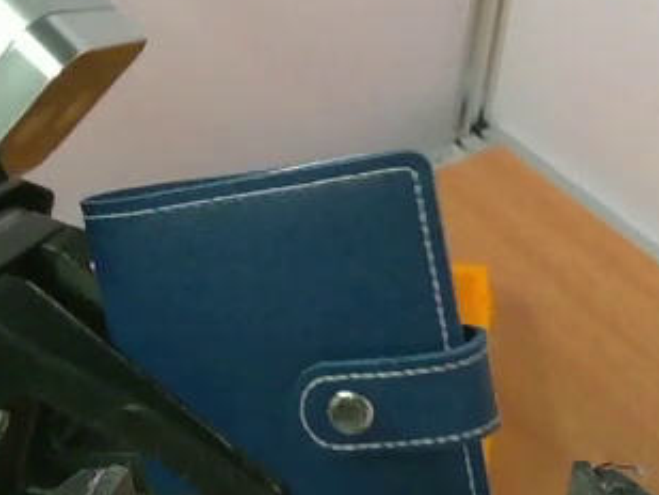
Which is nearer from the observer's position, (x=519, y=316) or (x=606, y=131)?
(x=519, y=316)

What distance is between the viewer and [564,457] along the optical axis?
59.3 centimetres

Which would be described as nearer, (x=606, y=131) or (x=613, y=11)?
(x=613, y=11)

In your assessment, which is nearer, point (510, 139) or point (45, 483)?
point (45, 483)

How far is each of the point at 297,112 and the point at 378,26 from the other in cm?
11.1

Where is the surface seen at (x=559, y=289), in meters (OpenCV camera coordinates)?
(0.197, 0.035, 0.717)

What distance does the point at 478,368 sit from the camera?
176 millimetres

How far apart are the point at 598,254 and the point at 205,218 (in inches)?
25.11

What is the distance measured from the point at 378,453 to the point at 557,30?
0.687 metres

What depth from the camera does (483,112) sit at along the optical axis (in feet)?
3.011

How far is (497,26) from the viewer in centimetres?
84.6

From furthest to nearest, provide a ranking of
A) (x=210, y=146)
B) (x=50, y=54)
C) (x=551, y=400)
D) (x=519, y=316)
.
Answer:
(x=210, y=146), (x=519, y=316), (x=551, y=400), (x=50, y=54)

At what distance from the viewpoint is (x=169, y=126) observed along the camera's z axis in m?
0.721

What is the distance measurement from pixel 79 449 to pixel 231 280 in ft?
0.205

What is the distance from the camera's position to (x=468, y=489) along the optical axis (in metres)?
0.182

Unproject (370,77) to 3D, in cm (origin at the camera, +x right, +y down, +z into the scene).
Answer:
(4.0, -16.6, 81.7)

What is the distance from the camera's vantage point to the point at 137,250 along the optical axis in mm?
175

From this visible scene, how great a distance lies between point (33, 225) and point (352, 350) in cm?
8.8

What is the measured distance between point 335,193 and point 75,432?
0.093m

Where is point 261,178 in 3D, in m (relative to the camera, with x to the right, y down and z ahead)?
(-0.014, -0.014, 0.169)

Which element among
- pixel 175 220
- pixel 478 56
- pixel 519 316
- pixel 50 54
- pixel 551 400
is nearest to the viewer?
pixel 50 54

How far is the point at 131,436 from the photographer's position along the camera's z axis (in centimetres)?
17.8

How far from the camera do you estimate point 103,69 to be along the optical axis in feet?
0.549
